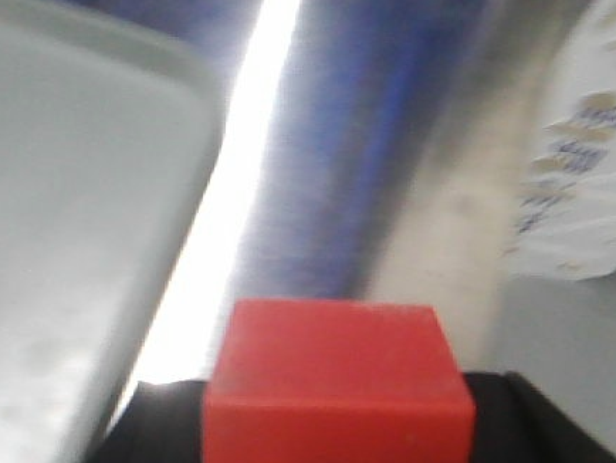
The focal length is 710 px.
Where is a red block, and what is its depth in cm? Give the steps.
Location: (341, 408)
Opposite edges: (203, 450), (469, 450)
Size in the image = 469 − 203 = 266 px
Actual size ≈ 3.3 cm
Distance = focal length × actual size ÷ size in the image = 710 × 3.3 ÷ 266 = 8.8 cm
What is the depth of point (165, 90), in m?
0.282
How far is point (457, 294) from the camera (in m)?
0.276
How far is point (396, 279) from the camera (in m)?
0.275
